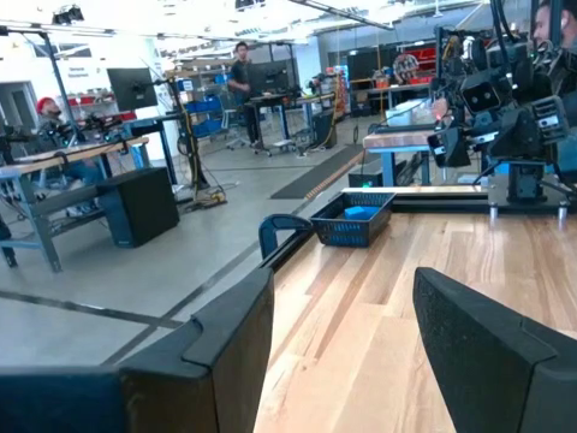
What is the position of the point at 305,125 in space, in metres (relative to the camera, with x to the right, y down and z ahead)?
(0.256, -1.284, 5.532)

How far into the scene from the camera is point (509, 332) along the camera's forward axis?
67 millimetres

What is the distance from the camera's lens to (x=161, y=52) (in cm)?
504.8

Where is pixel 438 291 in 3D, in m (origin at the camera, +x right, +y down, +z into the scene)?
(0.035, 0.017, 0.088)

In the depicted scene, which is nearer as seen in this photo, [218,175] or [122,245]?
[122,245]

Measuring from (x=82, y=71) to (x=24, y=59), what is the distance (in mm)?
532

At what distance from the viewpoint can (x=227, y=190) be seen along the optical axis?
4.85m

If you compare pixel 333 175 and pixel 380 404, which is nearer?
pixel 380 404

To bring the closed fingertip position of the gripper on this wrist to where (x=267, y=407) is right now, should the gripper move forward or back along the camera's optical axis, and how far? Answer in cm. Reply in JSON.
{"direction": "forward", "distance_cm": 24.3}

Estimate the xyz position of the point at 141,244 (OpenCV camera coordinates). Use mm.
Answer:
(-1327, 258, 3614)

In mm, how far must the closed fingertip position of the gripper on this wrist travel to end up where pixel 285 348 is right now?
345

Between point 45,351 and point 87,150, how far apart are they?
1.45 meters

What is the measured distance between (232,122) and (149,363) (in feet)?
18.95

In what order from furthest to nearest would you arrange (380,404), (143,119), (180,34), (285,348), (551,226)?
(180,34) → (143,119) → (551,226) → (285,348) → (380,404)

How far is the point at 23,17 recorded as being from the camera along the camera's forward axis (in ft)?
13.80

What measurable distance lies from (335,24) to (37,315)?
4.46 meters

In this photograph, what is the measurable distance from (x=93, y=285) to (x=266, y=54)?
12.138 feet

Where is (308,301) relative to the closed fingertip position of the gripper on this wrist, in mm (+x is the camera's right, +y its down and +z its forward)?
(10, 93, 408)

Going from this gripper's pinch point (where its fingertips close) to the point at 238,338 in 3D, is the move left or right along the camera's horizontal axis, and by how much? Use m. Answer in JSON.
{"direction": "left", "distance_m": 0.026}

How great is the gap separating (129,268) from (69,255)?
0.88 m

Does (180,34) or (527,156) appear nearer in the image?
(527,156)

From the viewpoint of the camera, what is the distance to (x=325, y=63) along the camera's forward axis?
201.42 inches

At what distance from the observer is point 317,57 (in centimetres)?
511.8

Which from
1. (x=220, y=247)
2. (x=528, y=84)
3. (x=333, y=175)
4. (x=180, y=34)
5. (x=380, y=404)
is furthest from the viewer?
(x=180, y=34)

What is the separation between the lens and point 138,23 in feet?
15.87

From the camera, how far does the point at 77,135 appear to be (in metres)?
3.37

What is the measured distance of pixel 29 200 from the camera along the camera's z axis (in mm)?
3061
